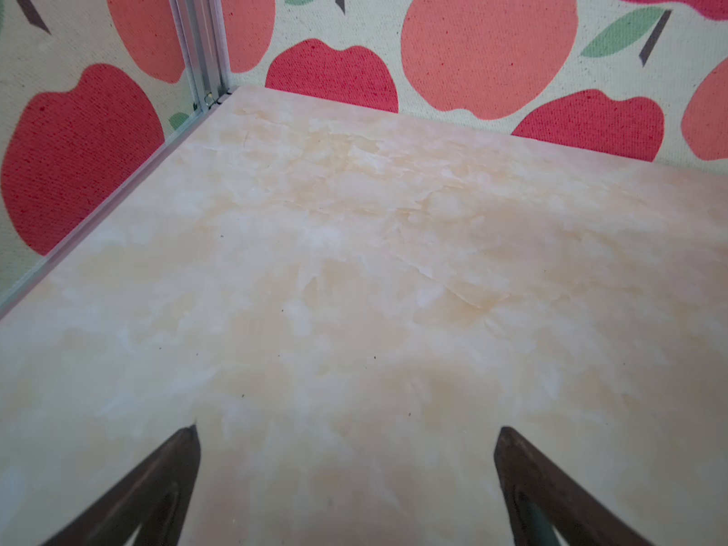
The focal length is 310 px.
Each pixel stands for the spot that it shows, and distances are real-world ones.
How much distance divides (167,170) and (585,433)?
337 mm

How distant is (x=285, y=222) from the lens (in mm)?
233

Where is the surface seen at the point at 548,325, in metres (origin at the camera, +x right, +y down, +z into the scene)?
(0.121, 0.032, 0.211)

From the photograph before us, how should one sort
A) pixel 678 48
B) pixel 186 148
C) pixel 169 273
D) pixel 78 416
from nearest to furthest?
pixel 78 416 → pixel 169 273 → pixel 186 148 → pixel 678 48

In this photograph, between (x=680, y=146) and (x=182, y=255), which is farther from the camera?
(x=680, y=146)

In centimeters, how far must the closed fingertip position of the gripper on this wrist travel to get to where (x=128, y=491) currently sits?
5.4

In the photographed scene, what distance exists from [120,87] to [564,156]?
1.561 feet

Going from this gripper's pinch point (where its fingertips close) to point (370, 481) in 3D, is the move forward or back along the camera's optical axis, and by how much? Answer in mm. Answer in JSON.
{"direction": "forward", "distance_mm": 45}

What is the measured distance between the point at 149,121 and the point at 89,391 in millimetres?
297

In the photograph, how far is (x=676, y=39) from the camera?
33.9cm

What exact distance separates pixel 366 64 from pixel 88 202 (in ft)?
1.100

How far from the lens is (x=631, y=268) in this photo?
0.259m

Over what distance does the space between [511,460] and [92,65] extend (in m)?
0.383

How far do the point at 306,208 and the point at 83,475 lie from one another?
193mm

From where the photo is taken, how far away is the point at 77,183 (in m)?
0.250

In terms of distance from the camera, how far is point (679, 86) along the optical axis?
367 mm

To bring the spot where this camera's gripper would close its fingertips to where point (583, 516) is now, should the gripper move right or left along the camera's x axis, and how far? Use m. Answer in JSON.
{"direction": "right", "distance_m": 0.050}

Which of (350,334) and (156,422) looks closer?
(156,422)

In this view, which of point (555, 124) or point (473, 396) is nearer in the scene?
point (473, 396)

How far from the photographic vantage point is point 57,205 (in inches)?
9.33

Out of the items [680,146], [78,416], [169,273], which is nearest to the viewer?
[78,416]

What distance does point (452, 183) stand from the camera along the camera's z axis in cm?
29.9

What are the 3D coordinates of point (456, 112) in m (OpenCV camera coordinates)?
(0.119, -0.198, 0.406)

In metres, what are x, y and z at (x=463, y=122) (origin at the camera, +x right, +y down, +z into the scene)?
(0.132, -0.188, 0.414)

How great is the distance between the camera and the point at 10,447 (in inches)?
4.87

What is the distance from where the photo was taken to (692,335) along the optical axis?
0.737 ft

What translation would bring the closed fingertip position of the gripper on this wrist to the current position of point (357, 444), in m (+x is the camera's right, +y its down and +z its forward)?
(0.003, 0.028, 0.054)
